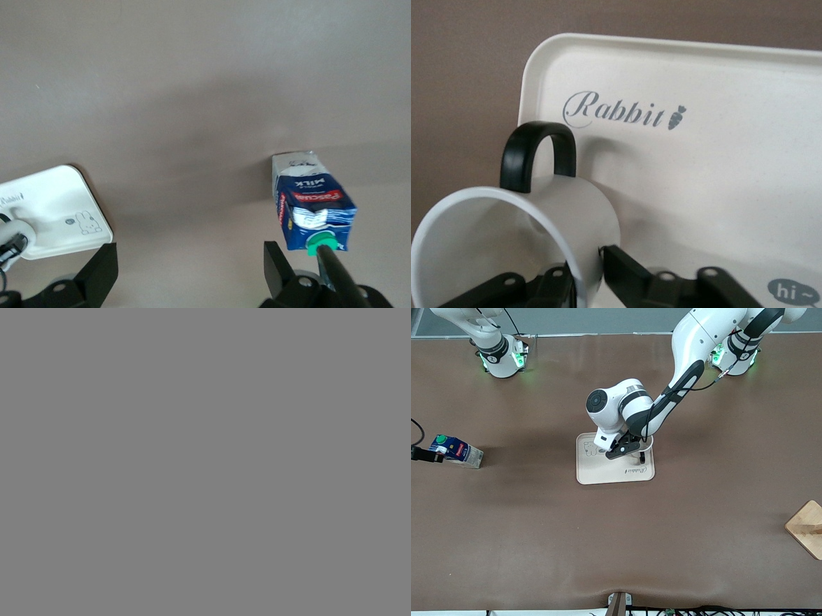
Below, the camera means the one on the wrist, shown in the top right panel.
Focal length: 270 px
the cup near (512, 251) / the spot at pixel (657, 265) distance ... 4 inches
the spot at pixel (710, 226)–the spot at pixel (707, 143) distance ... 2 inches
the spot at pixel (786, 229) camera depth ... 6 inches
